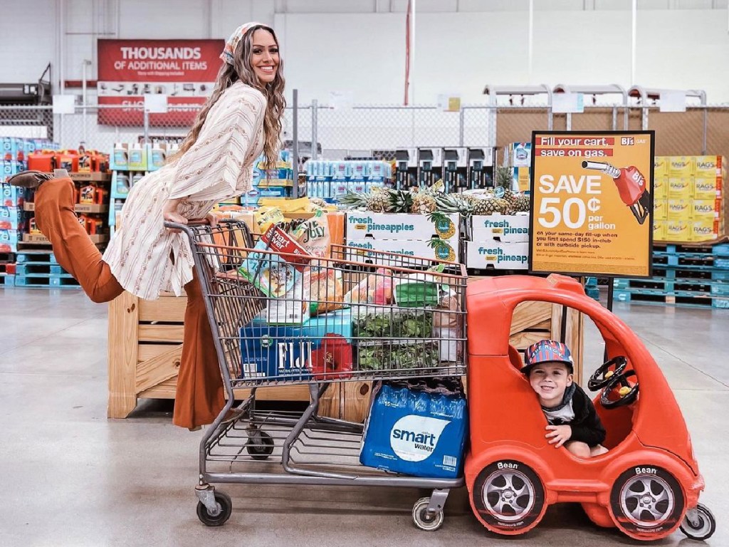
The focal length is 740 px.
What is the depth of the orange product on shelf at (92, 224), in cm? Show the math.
Opposite edges: (79, 221), (103, 221)
Actual size ≈ 32.2 cm
Size in pixels = 103 - 79 = 24 px
Distance = focal length × actual size / size in pixels = 740 × 32.2 / 24 = 992.8 cm
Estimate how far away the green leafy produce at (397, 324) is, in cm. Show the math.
Opposite edges: (353, 324), (432, 324)
Actual size ≈ 27.1 cm
Size in pixels = 432 - 353 = 79 px
Distance = focal length × actual size / size in pixels = 740 × 27.1 / 79 = 253.8 cm
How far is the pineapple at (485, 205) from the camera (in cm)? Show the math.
Opposite edges: (473, 204), (497, 204)
Actual size ≈ 12.9 cm
Size in pixels = 497 - 473 = 24 px
Distance = focal length × actual size / size in pixels = 740 × 12.9 / 24 = 397.8 cm
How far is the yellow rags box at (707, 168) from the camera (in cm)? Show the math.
Opposite edges: (693, 167), (723, 167)
Actual size ≈ 36.3 cm
Size in pixels = 723 - 693 = 30 px
Distance = focal length × actual size / size in pixels = 740 × 36.3 / 30 = 895.4 cm
